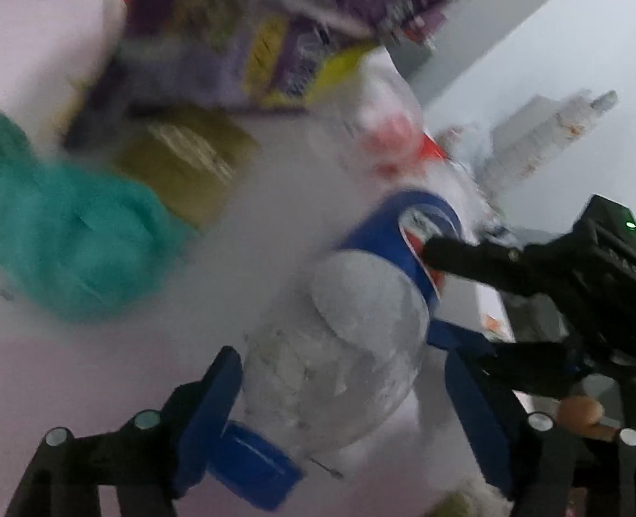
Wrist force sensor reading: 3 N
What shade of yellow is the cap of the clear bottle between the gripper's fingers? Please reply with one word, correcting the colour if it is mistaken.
Blue
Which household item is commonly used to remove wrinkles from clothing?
A clothes iron
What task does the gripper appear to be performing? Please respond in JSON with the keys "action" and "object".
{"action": "grasping", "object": "plastic bottle"}
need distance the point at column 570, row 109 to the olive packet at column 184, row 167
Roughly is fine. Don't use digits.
Sixty-eight inches.
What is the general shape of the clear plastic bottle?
The bottle is roughly cylindrical and narrows towards its cap.
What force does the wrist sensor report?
The wrist sensor reports a force of 3 N.
